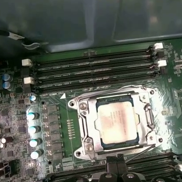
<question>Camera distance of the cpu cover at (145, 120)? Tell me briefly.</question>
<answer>Maybe 190 mm.</answer>
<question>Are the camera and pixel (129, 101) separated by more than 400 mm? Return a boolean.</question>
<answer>false</answer>
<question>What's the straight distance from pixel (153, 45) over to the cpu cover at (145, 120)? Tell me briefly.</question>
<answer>Somewhere around 87 mm.</answer>
